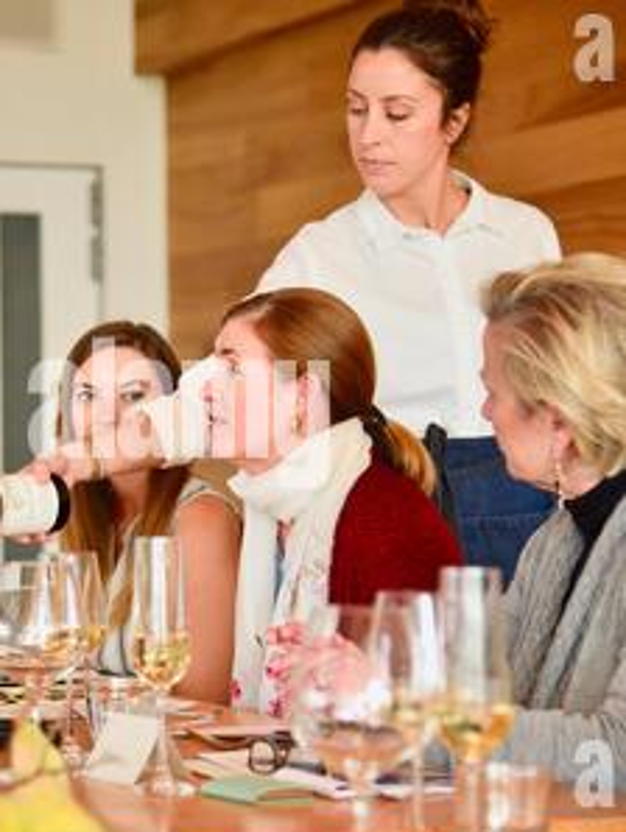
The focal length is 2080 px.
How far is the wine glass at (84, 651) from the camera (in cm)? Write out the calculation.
Endpoints: (76, 552), (84, 758)
Physical size ~ 20.0 cm
Size in pixels = sqrt((84 - 76)**2 + (758 - 552)**2) = 206 px
Depth = focal length * physical size / size in pixels = 2080 * 20.0 / 206 = 201.9 cm
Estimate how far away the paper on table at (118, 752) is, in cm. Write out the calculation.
Endpoints: (138, 713), (108, 782)
Physical size ~ 7.0 cm
Size in pixels = sqrt((138 - 108)**2 + (782 - 713)**2) = 75 px
Depth = focal length * physical size / size in pixels = 2080 * 7.0 / 75 = 194.1 cm
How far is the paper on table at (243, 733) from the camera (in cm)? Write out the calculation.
Endpoints: (188, 737), (289, 730)
Physical size ~ 10.9 cm
Size in pixels = sqrt((289 - 188)**2 + (737 - 730)**2) = 101 px
Depth = focal length * physical size / size in pixels = 2080 * 10.9 / 101 = 224.5 cm
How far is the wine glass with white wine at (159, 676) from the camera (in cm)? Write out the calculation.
Endpoints: (159, 535), (159, 792)
Physical size ~ 23.7 cm
Size in pixels = 792 - 535 = 257 px
Depth = focal length * physical size / size in pixels = 2080 * 23.7 / 257 = 191.8 cm
